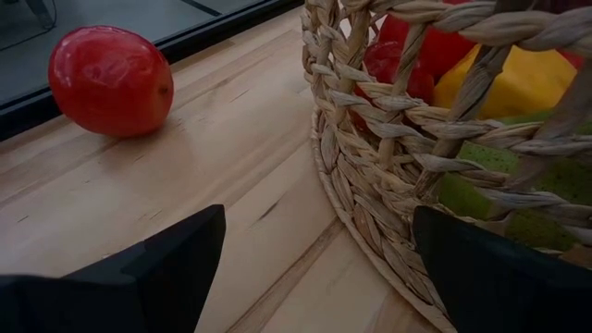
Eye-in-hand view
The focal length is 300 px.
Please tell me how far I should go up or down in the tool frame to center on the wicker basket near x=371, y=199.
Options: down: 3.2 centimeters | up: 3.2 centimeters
down: 3.2 centimeters
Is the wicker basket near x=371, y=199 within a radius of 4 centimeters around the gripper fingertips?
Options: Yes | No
No
